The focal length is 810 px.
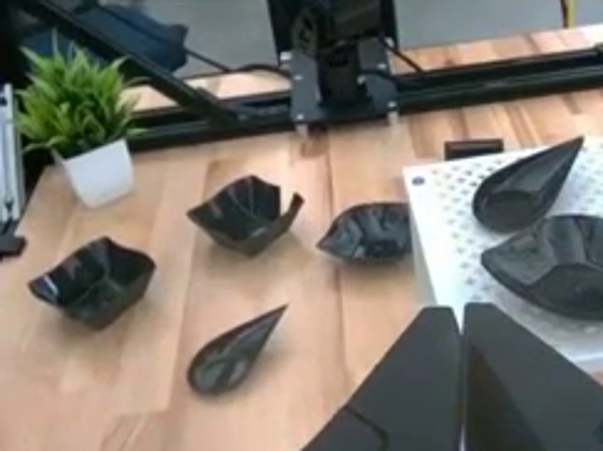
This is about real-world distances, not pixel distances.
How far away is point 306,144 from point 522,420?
85.0cm

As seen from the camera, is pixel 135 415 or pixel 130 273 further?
pixel 130 273

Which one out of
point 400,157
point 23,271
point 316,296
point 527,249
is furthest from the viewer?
point 400,157

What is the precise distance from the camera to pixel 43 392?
65.8 cm

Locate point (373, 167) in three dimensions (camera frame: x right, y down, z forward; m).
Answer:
(0.079, -0.062, 0.854)

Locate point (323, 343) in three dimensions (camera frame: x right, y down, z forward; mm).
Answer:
(20, 94, 651)

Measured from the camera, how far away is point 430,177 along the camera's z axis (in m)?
0.57

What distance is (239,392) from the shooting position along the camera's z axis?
2.039 feet

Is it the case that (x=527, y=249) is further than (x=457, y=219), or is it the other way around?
(x=457, y=219)

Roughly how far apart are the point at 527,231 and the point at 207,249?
0.39 metres

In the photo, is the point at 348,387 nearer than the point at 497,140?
Yes

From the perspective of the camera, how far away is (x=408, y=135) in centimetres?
89.7

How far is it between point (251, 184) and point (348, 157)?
5.26 inches

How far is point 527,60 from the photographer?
0.98 m

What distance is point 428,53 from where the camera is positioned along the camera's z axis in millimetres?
1052

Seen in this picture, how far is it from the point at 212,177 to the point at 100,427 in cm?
33.8

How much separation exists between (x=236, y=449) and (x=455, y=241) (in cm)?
21.6

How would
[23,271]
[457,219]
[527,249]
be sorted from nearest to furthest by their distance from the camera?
[527,249] → [457,219] → [23,271]

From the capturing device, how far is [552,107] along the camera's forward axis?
90.0 centimetres

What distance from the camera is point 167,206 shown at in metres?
0.85

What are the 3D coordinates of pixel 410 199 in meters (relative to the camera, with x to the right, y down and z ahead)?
(0.078, -0.018, 0.558)

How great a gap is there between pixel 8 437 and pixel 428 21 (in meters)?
2.77

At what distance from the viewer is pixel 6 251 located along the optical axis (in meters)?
0.82
